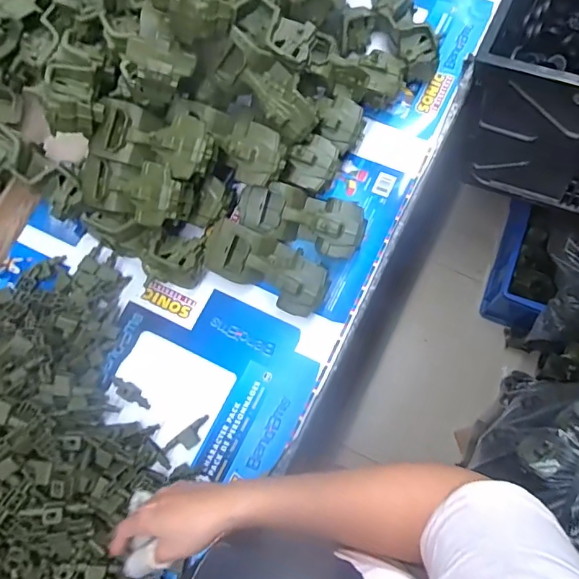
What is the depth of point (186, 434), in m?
0.63
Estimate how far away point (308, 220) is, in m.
0.65
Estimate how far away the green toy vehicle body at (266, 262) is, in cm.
66.5
